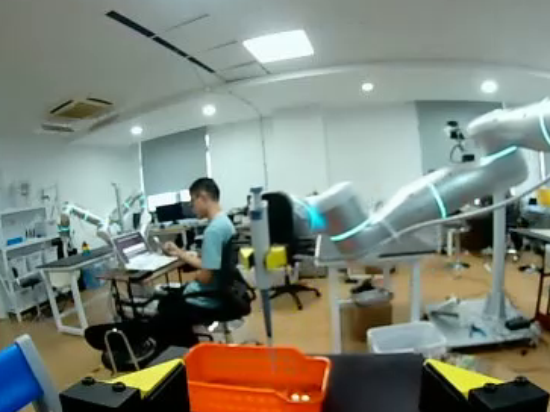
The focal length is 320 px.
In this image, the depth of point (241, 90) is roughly 13.3 feet.
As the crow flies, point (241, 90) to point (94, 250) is 8.8 feet.
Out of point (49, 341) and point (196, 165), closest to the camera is point (49, 341).
